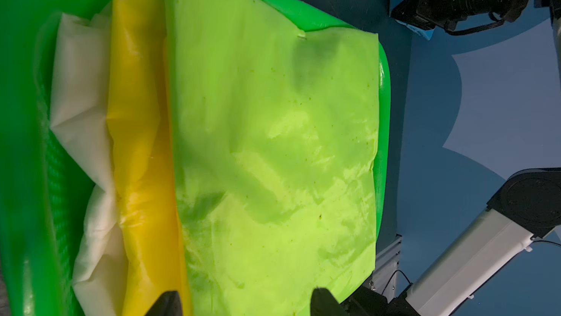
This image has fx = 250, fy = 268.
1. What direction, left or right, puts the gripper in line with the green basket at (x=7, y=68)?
left
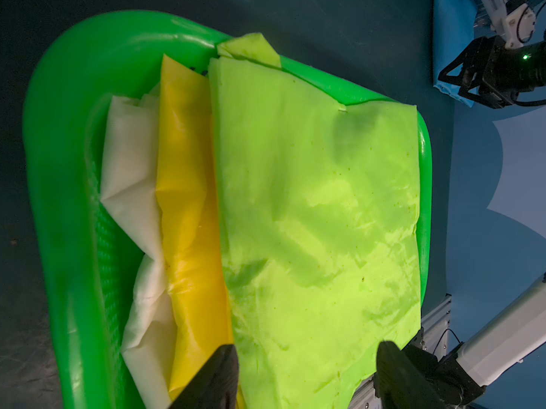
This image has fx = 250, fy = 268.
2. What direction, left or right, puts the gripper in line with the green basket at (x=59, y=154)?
left
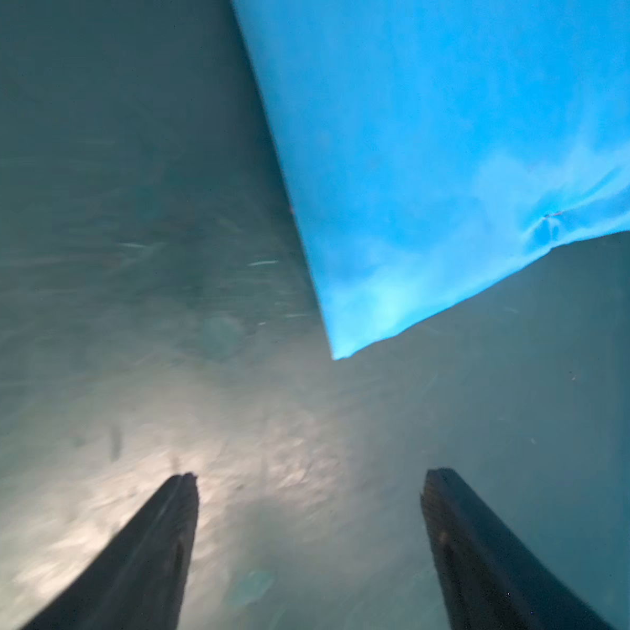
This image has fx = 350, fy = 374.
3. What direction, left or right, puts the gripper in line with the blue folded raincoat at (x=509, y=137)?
right
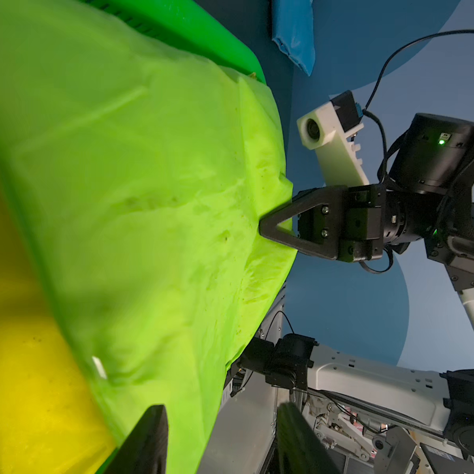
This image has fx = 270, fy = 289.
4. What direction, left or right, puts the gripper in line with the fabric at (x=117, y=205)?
left
